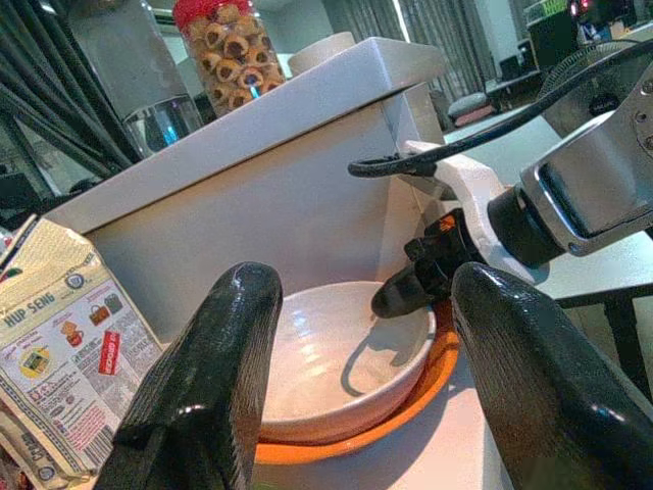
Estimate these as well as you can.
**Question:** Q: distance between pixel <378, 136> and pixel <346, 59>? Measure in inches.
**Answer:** 2.5 inches

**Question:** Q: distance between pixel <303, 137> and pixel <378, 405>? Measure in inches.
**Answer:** 8.4 inches

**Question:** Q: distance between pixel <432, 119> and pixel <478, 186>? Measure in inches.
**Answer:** 5.9 inches

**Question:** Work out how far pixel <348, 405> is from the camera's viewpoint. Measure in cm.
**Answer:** 22.3 centimeters

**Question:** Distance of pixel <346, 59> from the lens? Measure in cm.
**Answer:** 27.9 centimeters

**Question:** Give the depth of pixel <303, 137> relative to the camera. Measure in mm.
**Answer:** 338 millimeters

